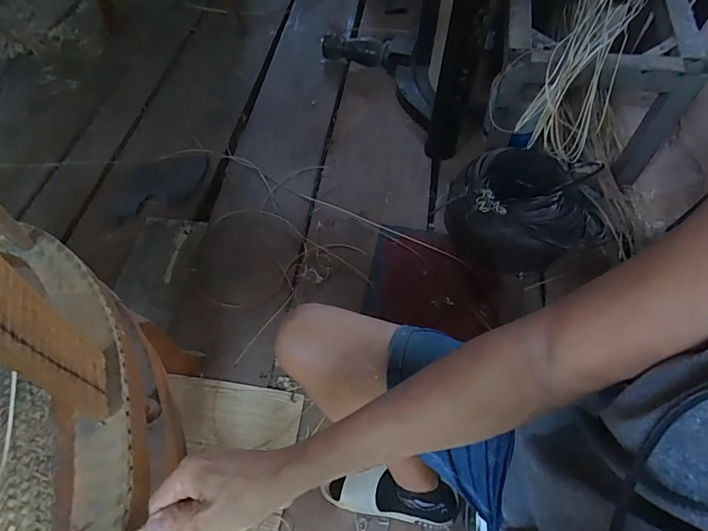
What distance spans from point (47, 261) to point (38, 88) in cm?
125.2

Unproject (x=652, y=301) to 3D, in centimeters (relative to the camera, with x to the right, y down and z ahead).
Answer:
(18.1, 2.2, 27.1)

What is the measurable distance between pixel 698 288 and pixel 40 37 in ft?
6.455

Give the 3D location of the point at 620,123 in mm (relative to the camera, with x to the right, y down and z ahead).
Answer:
(743, -396, 1246)

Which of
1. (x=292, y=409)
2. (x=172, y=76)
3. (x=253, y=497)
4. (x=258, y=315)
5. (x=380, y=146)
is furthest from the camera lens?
(x=172, y=76)

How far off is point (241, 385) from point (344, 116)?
0.820 m

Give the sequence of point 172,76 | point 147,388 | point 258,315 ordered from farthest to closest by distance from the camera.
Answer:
point 172,76 > point 258,315 > point 147,388

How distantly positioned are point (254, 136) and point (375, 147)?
1.144ft

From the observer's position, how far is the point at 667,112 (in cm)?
94.0

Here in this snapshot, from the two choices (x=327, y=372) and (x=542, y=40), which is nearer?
(x=327, y=372)

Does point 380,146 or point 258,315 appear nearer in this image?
point 258,315

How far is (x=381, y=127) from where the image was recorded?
1.283 meters

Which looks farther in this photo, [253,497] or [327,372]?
[327,372]

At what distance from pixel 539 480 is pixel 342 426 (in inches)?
6.74

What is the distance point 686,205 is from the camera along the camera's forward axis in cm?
112.5

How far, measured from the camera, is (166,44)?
1.433 m

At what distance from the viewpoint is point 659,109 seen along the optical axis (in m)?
0.948

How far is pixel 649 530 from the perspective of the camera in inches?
10.27

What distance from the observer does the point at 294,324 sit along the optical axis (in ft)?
1.720

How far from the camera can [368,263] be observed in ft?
3.516

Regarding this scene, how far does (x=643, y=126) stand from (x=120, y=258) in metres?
1.293

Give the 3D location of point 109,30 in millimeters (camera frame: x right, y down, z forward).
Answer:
(-816, -785, 1490)

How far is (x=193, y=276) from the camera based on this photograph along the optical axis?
1.049m
